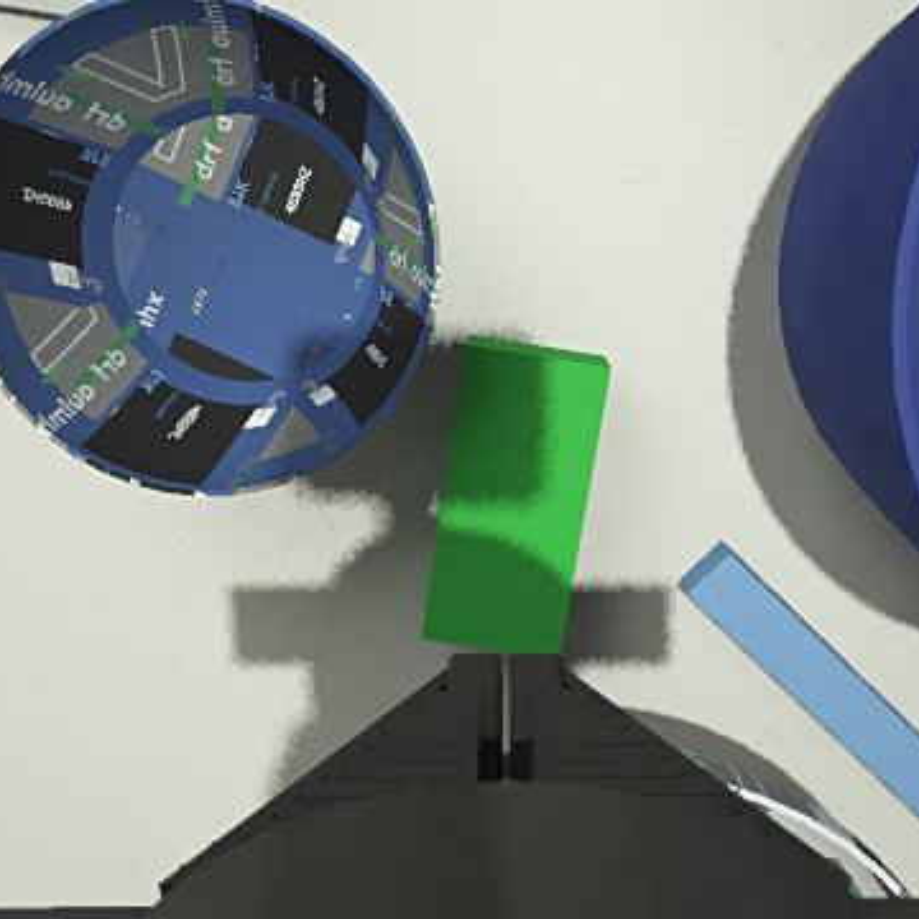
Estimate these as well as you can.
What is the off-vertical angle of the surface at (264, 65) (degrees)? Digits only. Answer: 27
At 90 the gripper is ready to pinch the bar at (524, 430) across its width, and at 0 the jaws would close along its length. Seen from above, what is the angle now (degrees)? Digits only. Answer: 81
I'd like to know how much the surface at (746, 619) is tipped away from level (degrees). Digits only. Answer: 0
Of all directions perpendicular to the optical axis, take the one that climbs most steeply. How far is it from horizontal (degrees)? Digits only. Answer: 14
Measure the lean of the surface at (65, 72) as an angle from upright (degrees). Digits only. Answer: 23
